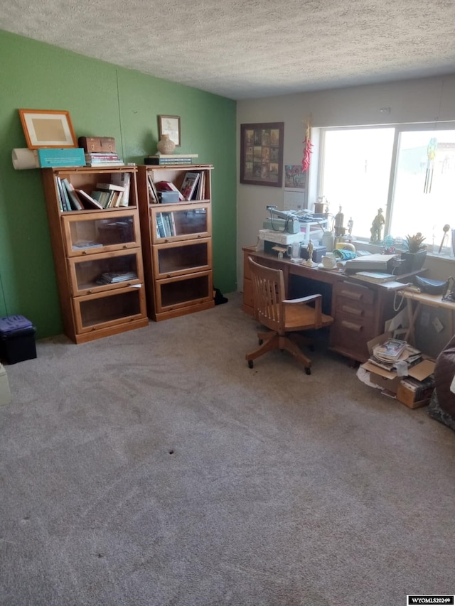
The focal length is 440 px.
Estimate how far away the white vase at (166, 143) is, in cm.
415.6
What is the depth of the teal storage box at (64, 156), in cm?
343.8
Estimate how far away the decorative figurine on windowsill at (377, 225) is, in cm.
374.2
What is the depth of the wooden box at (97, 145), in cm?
372.3
